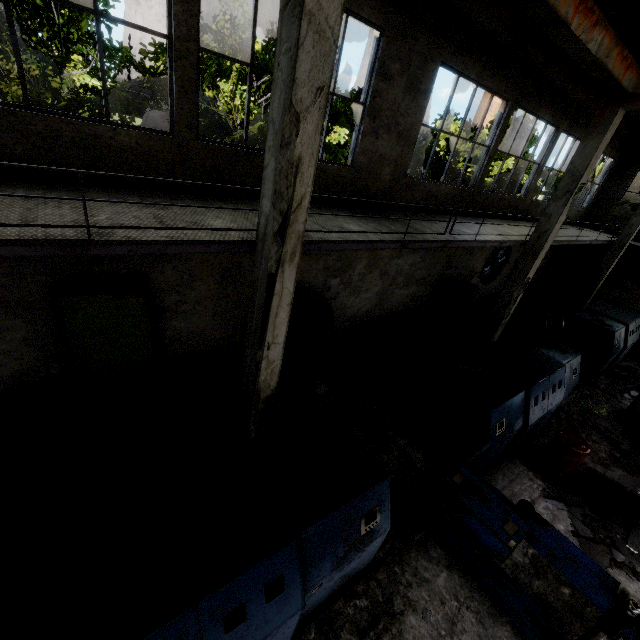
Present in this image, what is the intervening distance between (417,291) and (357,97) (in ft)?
59.5

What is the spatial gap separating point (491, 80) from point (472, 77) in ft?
2.99

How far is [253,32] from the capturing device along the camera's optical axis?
5383 millimetres

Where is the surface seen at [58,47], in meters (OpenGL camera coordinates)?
(-7.40, 7.71, -9.05)

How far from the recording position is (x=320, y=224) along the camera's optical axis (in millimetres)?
6059

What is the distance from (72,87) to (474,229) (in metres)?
12.4

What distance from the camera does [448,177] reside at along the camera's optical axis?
21.0 meters

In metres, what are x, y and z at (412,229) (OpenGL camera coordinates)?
(2.16, 2.11, -7.47)

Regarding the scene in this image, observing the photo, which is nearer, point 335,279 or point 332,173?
point 332,173

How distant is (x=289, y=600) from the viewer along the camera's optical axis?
3.36 meters

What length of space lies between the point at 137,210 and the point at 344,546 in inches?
207

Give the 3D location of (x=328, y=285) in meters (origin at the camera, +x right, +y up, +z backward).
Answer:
(0.25, 1.01, -9.37)

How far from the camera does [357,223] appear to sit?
6816mm

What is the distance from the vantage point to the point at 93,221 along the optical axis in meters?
3.85

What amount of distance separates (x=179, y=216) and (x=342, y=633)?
6.11 metres

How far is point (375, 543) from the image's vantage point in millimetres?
4398

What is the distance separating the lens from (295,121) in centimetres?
352

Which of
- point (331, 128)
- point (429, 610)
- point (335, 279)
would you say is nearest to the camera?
point (429, 610)

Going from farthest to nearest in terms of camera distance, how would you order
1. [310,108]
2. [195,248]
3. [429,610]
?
[429,610] → [195,248] → [310,108]

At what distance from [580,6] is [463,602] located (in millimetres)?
9442

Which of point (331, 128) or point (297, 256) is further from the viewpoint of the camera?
point (331, 128)

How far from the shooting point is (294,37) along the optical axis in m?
3.15

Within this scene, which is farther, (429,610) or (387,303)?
(387,303)
